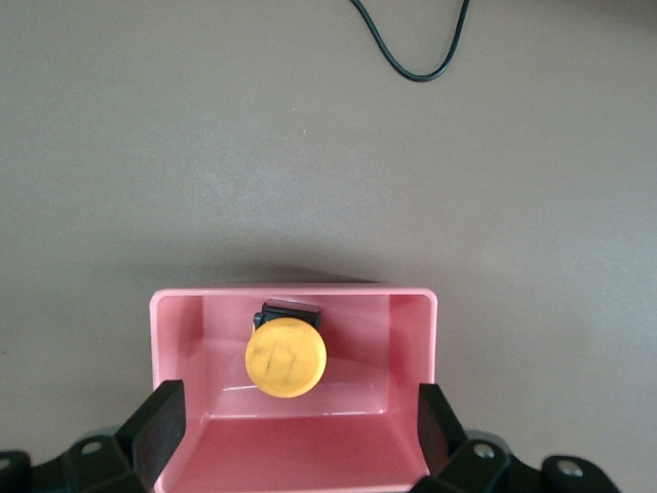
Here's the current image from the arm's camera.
How far into the scene is pixel column 150, row 350, counting from the camera?
around 0.261 meters
which one is more distant pixel column 123, row 415 or pixel column 306, row 357
pixel column 123, row 415
What's the range from the camera to pixel column 543, row 405?
around 0.287 meters
